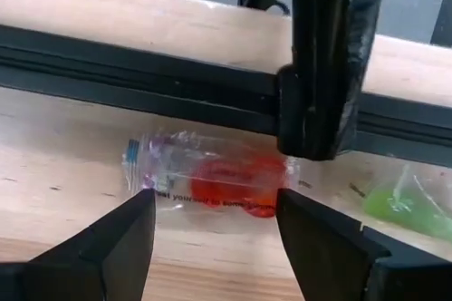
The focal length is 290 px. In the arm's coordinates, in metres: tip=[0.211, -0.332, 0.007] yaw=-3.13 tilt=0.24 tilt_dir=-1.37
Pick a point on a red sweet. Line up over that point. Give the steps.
Red sweet: at (208, 179)
Going straight down, the gripper lands at: (219, 192)
Gap right in the image ≈ -0.004 m
Gap up in the image ≈ 0.005 m
Image right, in the arm's axes = (cos(yaw), sin(yaw)) = (cos(-3.13), sin(-3.13)) = (-1.000, -0.012)
Image up, in the arm's axes = (-sin(yaw), cos(yaw)) = (0.012, -1.000)
Move = gap right * image right + gap up * image up = -0.004 * (-1.000, -0.012) + 0.005 * (0.012, -1.000) = (0.004, -0.005) m
Target = tip + move = (0.211, -0.332) + (0.004, -0.005) = (0.215, -0.337) m
Distance to move = sqrt(0.004^2 + (-0.005)^2) = 0.006 m
Lined up already (within 0.02 m)? 0.006 < 0.02, so yes
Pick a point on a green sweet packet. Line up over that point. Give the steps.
Green sweet packet: at (404, 209)
Going straight down, the gripper lands at: (219, 192)
Gap right in the image ≈ 0.078 m
Gap up in the image ≈ -0.008 m
Image right, in the arm's axes = (cos(yaw), sin(yaw)) = (cos(-3.13), sin(-3.13)) = (-1.000, -0.012)
Image up, in the arm's axes = (-sin(yaw), cos(yaw)) = (0.012, -1.000)
Move = gap right * image right + gap up * image up = 0.078 * (-1.000, -0.012) + (-0.008) * (0.012, -1.000) = (-0.078, 0.007) m
Target = tip + move = (0.211, -0.332) + (-0.078, 0.007) = (0.133, -0.325) m
Distance to move = sqrt((-0.078)^2 + 0.007^2) = 0.078 m
Lined up already (within 0.02 m)? 0.078 >= 0.02, so no
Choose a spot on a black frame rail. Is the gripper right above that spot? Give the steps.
Black frame rail: at (78, 73)
Going straight down, the gripper lands at: (219, 192)
Gap right in the image ≈ -0.050 m
Gap up in the image ≈ 0.046 m
Image right, in the arm's axes = (cos(yaw), sin(yaw)) = (cos(-3.13), sin(-3.13)) = (-1.000, -0.012)
Image up, in the arm's axes = (-sin(yaw), cos(yaw)) = (0.012, -1.000)
Move = gap right * image right + gap up * image up = -0.050 * (-1.000, -0.012) + 0.046 * (0.012, -1.000) = (0.051, -0.045) m
Target = tip + move = (0.211, -0.332) + (0.051, -0.045) = (0.262, -0.377) m
Distance to move = sqrt(0.051^2 + (-0.045)^2) = 0.068 m
Lined up (within 0.02 m)? 0.068 >= 0.02, so no
